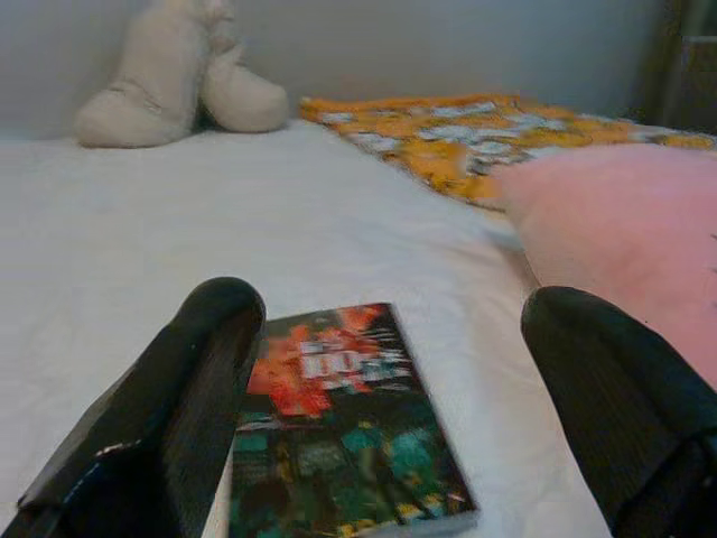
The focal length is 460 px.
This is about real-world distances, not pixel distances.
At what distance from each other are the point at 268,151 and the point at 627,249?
2.511 feet

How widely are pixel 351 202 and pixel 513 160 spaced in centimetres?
34.9

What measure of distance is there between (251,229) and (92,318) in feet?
0.762

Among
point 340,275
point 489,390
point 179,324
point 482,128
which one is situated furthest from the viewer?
point 482,128

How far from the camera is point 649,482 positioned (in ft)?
0.215

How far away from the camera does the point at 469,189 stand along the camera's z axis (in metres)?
0.716

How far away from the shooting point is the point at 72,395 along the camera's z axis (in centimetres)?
33.9

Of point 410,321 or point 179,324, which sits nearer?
point 179,324

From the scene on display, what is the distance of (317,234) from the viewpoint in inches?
23.46

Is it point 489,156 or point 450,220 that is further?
point 489,156

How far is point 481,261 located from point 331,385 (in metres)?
0.268

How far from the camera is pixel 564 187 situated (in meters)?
0.413

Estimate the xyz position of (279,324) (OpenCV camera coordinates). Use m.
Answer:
(-0.074, 0.047, 0.394)

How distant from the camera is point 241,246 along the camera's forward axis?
0.566m

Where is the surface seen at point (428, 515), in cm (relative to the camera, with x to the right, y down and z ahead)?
(3.4, 13.4, 24.8)

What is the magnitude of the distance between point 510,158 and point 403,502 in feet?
2.449

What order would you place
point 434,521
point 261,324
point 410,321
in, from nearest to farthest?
1. point 261,324
2. point 434,521
3. point 410,321

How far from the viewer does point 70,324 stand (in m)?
0.419

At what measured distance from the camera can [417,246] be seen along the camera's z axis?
56.7cm

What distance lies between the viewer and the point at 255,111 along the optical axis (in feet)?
3.486

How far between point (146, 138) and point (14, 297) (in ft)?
2.010

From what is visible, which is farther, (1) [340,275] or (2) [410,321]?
(1) [340,275]

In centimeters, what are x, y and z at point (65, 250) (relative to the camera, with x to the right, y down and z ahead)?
(-36.6, -2.3, 55.1)
